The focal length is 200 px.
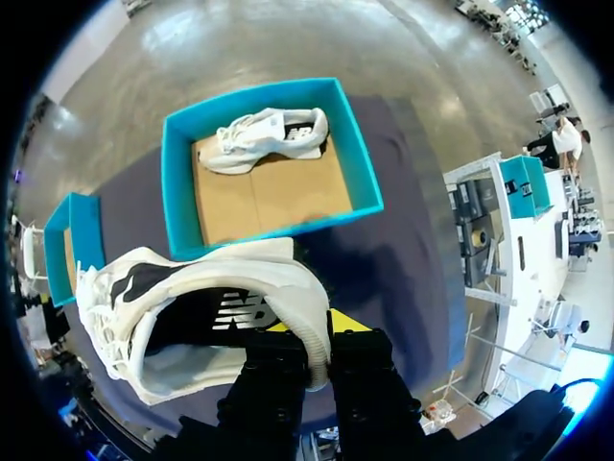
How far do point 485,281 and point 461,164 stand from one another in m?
1.161

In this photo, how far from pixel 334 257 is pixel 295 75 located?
1611mm

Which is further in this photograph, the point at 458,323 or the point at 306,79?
the point at 458,323

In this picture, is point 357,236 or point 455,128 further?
point 455,128

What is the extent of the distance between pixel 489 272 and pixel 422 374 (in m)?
1.001

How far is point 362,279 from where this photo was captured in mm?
468

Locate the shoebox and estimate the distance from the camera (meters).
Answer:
[177, 181], 0.315 meters

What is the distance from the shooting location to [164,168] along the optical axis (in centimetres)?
26.7

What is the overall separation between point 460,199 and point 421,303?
84.9cm

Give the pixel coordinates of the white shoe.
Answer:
(193, 317)

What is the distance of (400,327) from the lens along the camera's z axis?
483 millimetres

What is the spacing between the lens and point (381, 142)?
0.490 m

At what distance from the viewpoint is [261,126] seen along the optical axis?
33.2 cm

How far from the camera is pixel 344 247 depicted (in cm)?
46.3

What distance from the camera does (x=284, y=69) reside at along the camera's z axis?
4.117ft

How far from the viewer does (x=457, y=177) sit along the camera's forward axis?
0.953m

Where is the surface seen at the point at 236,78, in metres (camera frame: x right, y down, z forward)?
(-0.692, -1.300, 1.183)

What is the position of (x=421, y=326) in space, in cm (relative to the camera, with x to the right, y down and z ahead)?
(29.6, 26.3, 49.5)
